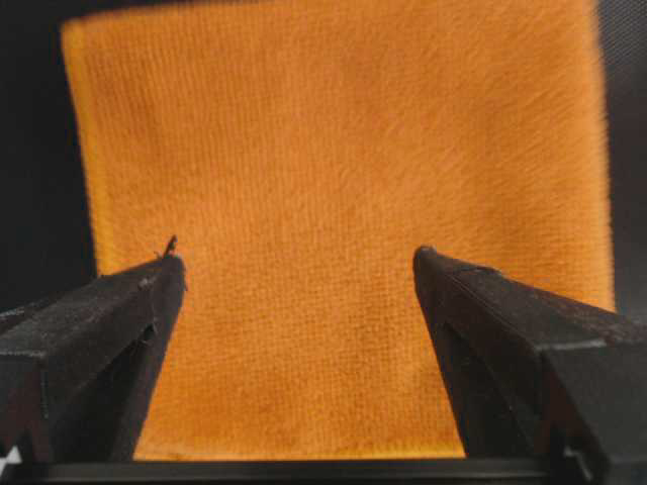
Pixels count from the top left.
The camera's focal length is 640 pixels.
The depth of the towel at pixel (344, 182) is 19.8 cm.
The camera is separated from the spot at (251, 393) by 20.6 cm.
The spot at (535, 102) is at a depth of 19.3 cm.
Relative to the camera, the spot at (484, 64) sits at a depth of 19.2 cm.
The range from the camera to the spot at (274, 281) is 20.3 cm.
The estimated distance from the towel at pixel (344, 182) to the spot at (484, 64) is 5.5 cm.
